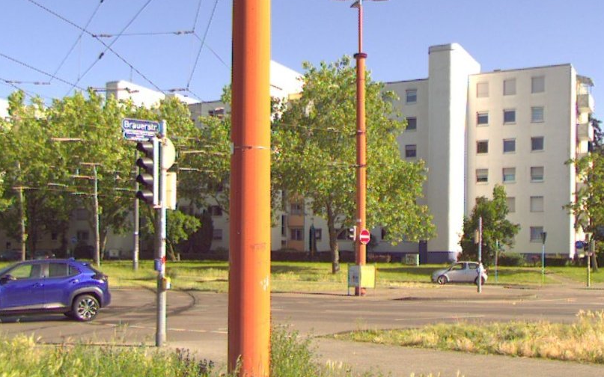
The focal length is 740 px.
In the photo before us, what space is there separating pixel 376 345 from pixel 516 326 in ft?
9.71

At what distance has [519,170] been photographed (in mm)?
71977

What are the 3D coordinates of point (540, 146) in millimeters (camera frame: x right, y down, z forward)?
(22724, -3770, 71373)

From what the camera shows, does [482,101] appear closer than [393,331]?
No

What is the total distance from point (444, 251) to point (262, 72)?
6456 cm

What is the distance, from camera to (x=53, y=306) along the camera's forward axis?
18.4 meters

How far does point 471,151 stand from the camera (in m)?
74.3

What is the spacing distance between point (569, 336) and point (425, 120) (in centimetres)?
6201

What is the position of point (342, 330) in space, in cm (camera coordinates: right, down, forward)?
(78, 261, 1397)

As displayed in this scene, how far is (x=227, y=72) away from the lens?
772cm

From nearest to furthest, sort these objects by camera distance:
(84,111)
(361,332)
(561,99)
(361,332)
(84,111)
(561,99)

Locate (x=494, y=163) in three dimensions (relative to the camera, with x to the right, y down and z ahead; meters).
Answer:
(18.88, -2.27, 73.13)

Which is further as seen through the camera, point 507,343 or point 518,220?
point 518,220

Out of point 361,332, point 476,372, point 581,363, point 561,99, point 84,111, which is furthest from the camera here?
point 561,99

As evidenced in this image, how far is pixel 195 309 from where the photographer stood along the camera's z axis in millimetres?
20984

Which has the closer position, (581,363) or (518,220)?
(581,363)

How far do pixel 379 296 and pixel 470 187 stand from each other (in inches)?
1932

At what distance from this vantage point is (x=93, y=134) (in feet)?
176

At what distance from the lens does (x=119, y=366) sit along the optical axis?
24.7ft

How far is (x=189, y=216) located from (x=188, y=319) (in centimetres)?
5911

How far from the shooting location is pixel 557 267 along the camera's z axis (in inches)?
2285

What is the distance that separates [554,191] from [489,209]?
547 inches

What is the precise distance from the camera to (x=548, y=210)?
2774 inches
